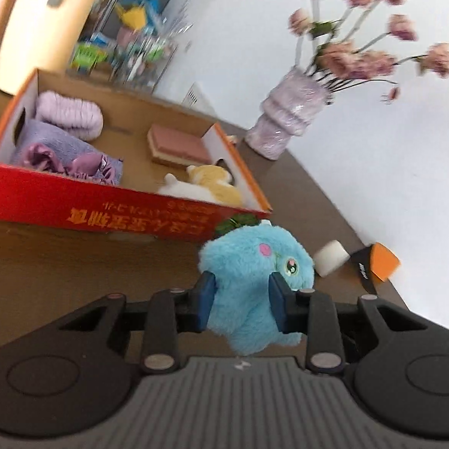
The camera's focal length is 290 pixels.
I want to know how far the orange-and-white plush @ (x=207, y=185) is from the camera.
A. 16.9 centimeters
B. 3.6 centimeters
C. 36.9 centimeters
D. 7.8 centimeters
C
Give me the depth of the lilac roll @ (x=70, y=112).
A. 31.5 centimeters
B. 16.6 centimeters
A
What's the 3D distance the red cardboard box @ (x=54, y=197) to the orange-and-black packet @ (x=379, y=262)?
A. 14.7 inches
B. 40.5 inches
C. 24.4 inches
C
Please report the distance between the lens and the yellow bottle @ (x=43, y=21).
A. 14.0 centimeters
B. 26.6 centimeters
B
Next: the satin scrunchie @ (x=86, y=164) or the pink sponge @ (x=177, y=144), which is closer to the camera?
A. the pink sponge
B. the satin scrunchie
B
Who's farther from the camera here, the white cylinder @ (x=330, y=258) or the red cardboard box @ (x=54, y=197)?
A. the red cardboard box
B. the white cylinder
B
